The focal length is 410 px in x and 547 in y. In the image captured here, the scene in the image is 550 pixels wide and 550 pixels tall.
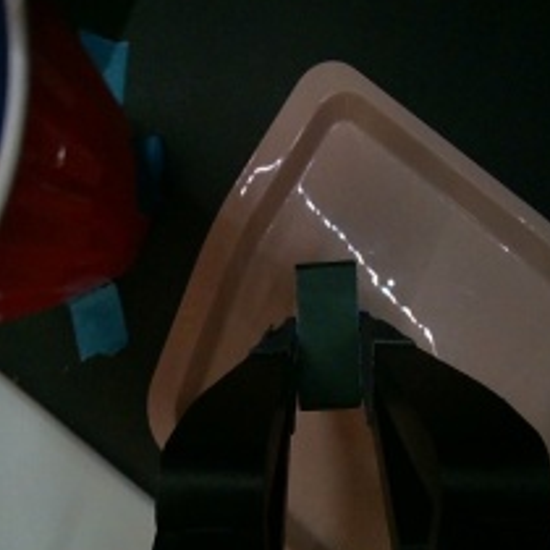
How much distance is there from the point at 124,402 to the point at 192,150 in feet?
0.292

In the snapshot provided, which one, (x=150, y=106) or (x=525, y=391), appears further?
(x=150, y=106)

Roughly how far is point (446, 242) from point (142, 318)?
0.135 metres

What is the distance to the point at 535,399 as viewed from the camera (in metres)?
0.164

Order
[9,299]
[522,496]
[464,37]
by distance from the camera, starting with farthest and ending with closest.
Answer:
[464,37] > [9,299] > [522,496]

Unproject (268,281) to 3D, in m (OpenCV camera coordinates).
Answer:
(-0.003, 0.002, 0.178)

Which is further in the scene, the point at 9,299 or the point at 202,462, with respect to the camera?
the point at 9,299

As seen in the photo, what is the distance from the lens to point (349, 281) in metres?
0.128

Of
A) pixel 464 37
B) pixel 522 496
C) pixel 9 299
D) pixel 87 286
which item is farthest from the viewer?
pixel 464 37

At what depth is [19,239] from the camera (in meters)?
0.090

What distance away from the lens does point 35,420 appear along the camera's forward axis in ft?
0.612

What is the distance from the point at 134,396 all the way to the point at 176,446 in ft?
0.381

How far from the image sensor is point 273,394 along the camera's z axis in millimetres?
93

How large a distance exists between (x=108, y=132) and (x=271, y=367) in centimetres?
7.6

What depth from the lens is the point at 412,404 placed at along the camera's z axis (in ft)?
0.274

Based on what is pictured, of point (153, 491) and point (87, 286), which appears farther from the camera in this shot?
point (153, 491)

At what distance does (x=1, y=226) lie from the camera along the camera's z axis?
8.0 cm

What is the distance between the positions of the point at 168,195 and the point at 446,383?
0.451ft

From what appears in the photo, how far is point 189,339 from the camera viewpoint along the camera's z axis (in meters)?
0.174

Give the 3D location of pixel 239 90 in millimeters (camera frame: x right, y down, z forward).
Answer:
(-16, -62, 186)

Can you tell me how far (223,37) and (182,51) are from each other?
0.020 metres

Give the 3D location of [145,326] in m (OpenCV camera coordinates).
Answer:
(-0.057, 0.017, 0.184)

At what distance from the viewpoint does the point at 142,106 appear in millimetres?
191
